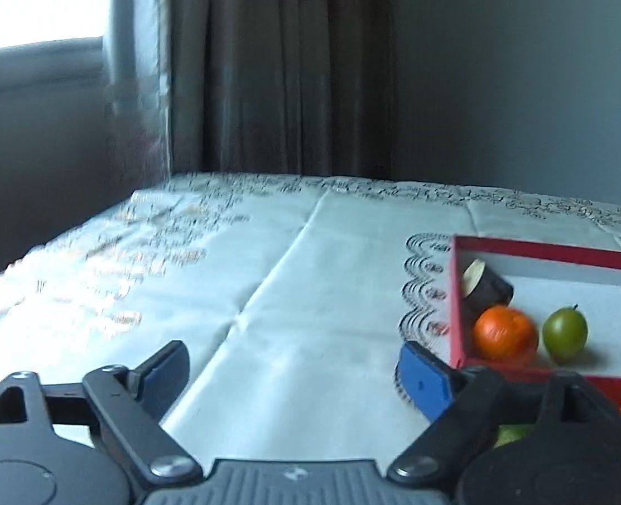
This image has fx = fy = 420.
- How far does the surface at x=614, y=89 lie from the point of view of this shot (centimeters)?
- The depth of the surface at x=614, y=89 is 89.2 cm.
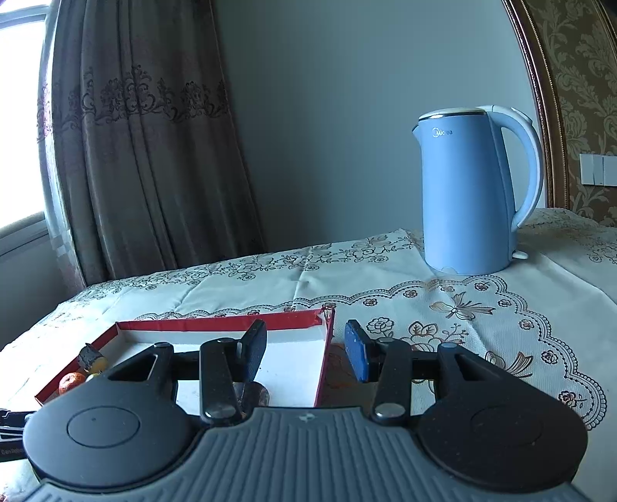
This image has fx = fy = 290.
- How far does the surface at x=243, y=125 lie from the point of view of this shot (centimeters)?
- The depth of the surface at x=243, y=125 is 122.7 cm.
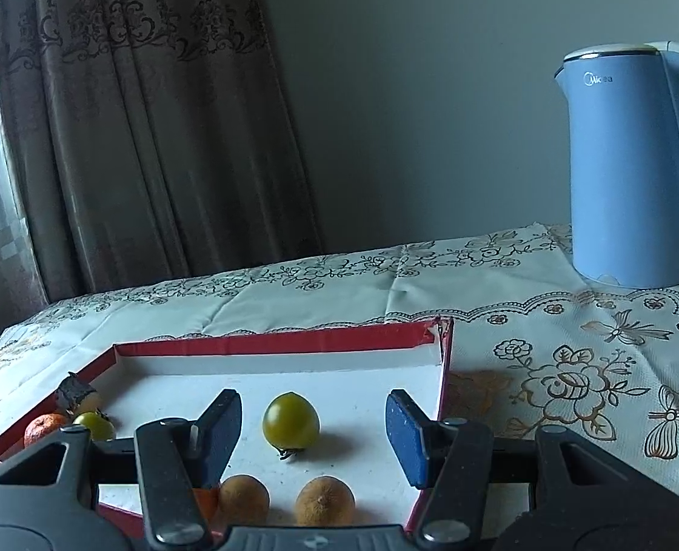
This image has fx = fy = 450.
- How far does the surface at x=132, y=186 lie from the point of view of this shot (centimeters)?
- The depth of the surface at x=132, y=186 is 94.2 cm.
